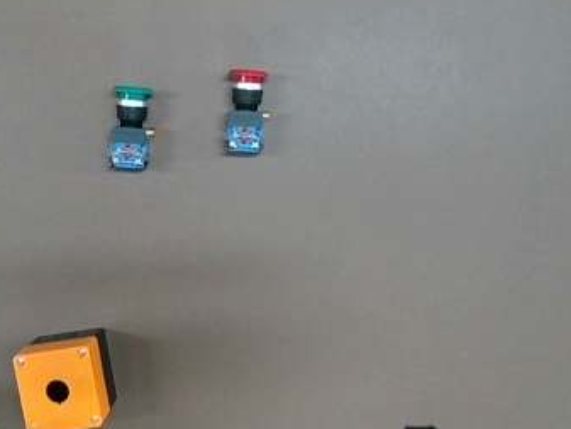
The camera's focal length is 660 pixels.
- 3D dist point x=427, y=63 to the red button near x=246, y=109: 18.1 cm
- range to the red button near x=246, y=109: 62.0 cm
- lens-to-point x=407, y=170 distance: 64.8 cm
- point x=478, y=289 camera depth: 66.3 cm
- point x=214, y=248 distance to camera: 65.1 cm
